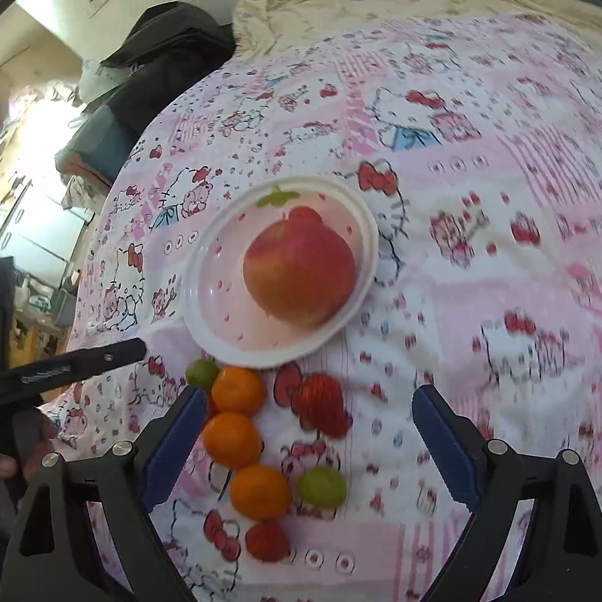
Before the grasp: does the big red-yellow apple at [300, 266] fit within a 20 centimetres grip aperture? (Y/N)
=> Y
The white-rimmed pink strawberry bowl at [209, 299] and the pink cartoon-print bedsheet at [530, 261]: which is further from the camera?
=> The white-rimmed pink strawberry bowl
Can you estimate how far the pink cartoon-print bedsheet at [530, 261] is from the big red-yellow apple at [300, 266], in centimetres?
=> ~17.5 centimetres
